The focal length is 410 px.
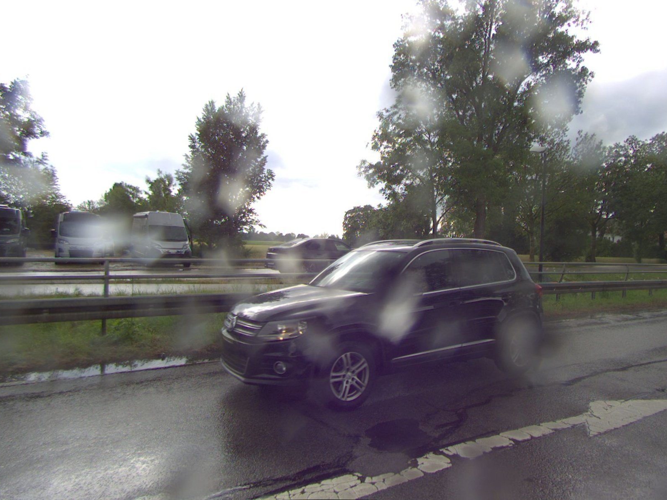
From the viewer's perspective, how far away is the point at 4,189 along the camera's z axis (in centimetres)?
4995

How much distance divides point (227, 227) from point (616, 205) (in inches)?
1591

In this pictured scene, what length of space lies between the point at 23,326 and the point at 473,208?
35376 mm

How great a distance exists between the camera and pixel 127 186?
31379 mm

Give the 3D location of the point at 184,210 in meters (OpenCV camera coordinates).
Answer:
(-13.58, -3.44, 37.17)

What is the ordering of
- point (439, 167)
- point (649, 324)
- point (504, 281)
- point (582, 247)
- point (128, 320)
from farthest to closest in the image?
point (582, 247)
point (439, 167)
point (649, 324)
point (128, 320)
point (504, 281)

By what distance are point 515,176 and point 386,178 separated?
19.1 m

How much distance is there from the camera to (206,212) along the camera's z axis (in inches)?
1302

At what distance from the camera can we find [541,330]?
545 cm

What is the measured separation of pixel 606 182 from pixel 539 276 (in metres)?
47.8

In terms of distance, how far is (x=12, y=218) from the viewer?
63.7 feet

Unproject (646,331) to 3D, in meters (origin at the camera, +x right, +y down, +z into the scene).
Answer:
(6.18, 1.54, 8.14)

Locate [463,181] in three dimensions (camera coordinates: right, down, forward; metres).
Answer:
(9.83, -4.94, 31.11)

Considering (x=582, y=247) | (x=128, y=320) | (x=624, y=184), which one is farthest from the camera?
(x=582, y=247)

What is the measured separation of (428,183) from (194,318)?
23.4 metres

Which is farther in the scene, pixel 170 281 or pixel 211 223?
pixel 211 223

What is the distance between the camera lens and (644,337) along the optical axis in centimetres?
752

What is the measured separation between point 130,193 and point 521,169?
33169 mm

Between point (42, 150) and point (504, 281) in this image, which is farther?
point (42, 150)

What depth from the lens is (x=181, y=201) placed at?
1441 inches

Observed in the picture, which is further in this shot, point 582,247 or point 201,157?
point 582,247

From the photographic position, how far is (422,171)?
33.9 meters

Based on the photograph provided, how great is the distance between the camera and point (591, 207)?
44.3 m
